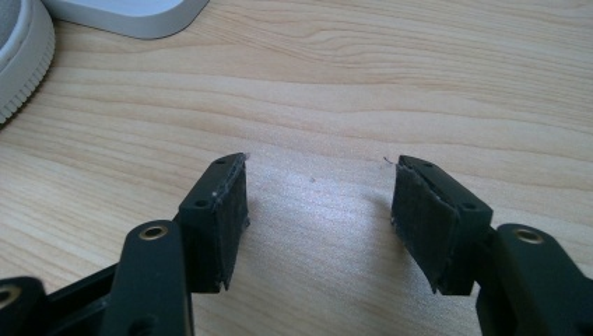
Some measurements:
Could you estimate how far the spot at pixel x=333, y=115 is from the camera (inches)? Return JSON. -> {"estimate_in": 5.2}
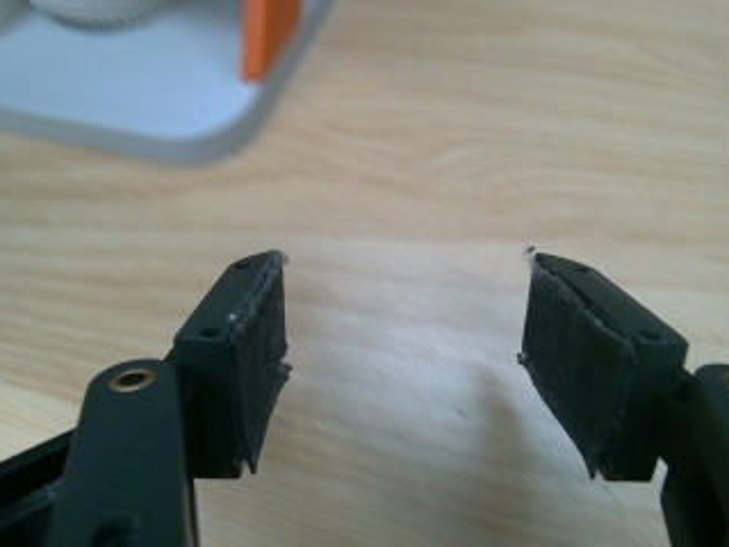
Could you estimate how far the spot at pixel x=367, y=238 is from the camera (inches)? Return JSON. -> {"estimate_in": 5.6}
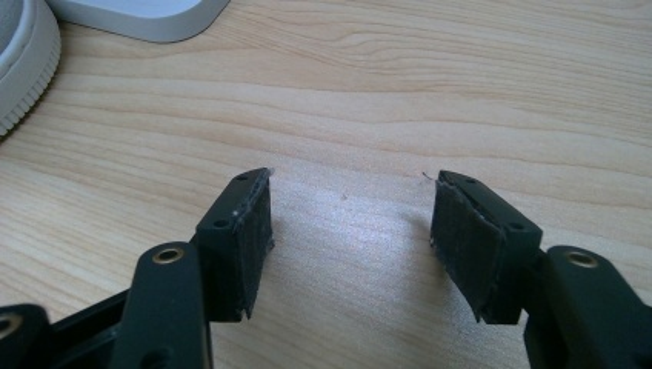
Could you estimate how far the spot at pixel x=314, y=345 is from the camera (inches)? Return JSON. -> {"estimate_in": 3.7}
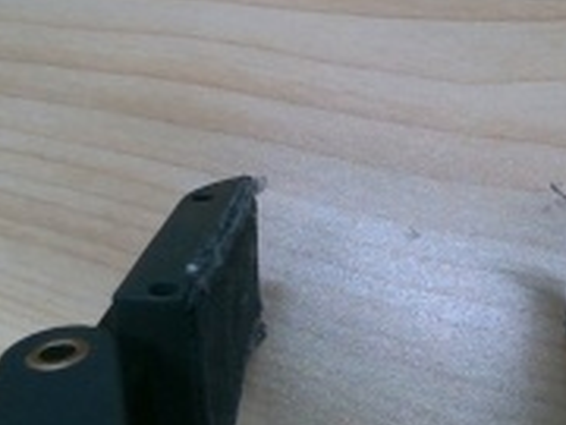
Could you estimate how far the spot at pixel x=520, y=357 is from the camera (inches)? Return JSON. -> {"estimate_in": 4.1}
